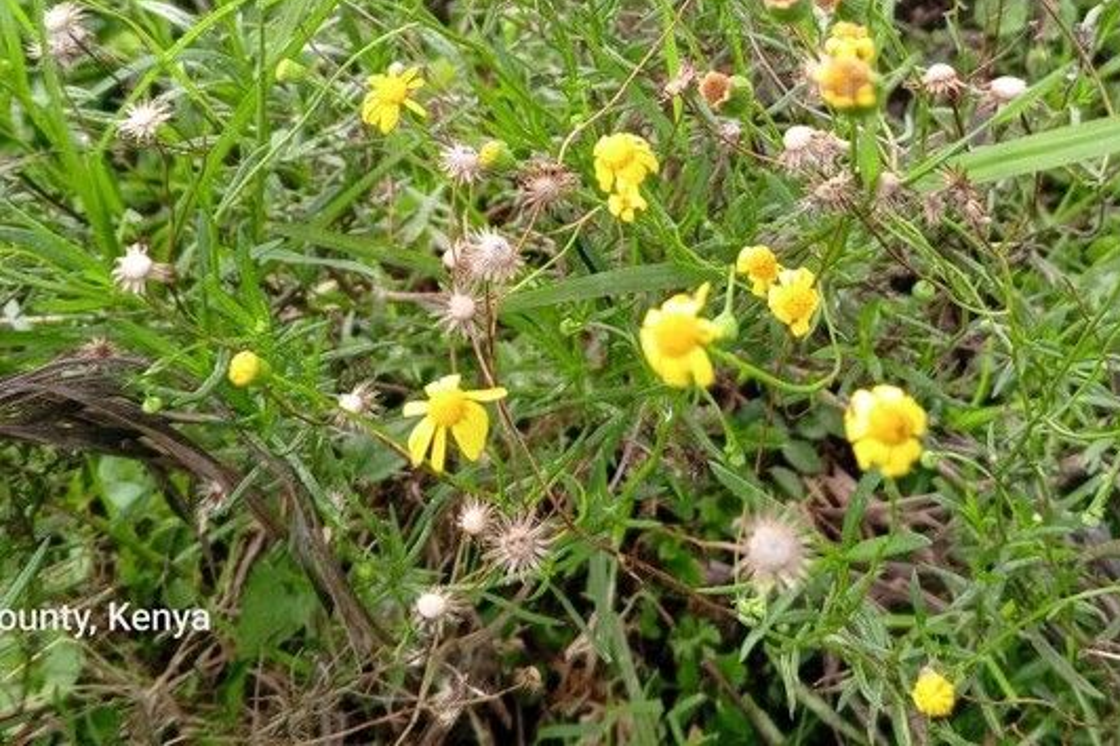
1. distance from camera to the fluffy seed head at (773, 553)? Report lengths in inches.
15.8
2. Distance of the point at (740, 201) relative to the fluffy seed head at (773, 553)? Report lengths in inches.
4.2
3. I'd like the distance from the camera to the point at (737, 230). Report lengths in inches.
19.1
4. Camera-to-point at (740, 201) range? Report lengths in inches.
19.0
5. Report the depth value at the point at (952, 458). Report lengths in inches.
20.0
